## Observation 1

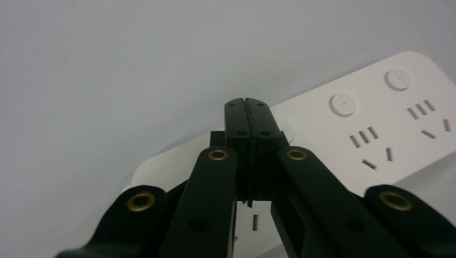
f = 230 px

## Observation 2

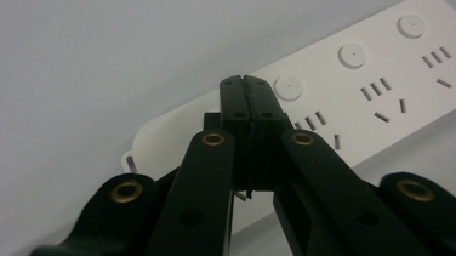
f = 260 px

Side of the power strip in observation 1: right.
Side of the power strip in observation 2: right.
